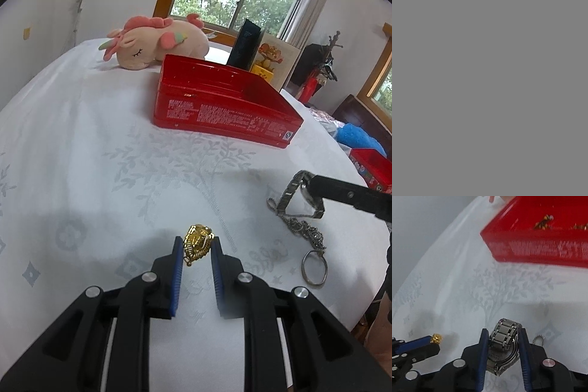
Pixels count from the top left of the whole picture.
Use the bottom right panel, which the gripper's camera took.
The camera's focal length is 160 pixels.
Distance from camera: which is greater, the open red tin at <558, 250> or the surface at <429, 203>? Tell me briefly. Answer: The surface at <429, 203>, by depth.
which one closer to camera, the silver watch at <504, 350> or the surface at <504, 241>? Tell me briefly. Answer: The silver watch at <504, 350> is the nearer one.
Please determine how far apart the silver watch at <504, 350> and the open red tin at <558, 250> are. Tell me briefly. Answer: Roughly 162 mm in a straight line.
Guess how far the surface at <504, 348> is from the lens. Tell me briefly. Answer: About 120 mm.
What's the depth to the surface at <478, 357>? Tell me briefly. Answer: The camera is 89 mm from the surface at <478, 357>.
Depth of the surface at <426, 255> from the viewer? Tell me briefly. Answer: Depth: 570 mm.
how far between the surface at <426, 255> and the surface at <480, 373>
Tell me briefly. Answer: Around 580 mm.
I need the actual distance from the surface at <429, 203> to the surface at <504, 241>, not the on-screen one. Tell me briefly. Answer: It comes to 1243 mm.
